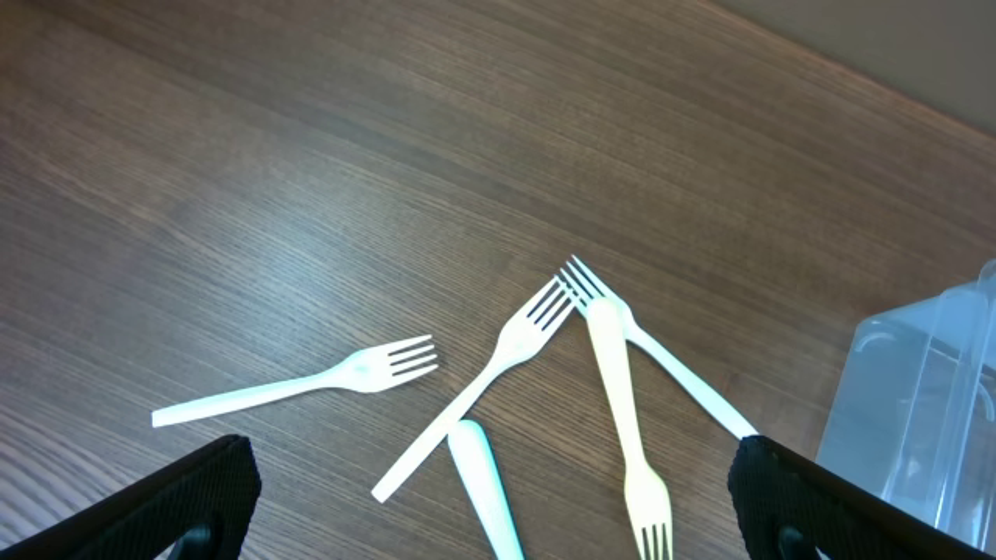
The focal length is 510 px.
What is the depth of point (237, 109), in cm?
35.3
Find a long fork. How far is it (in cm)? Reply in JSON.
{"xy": [534, 324], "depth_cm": 32.7}
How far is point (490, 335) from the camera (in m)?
0.325
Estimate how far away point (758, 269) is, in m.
0.357
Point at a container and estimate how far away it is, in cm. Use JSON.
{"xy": [908, 444], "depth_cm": 26.2}
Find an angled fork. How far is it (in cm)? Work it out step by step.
Pixel: (375, 371)
Opposite edges: (152, 422), (437, 354)
Apparent size = √((437 − 152)² + (422 − 354)²) = 293 px
Real size ≈ 16.9 cm
Distance = focal length × real size / apparent size = 510 × 16.9 / 293 = 29.4 cm
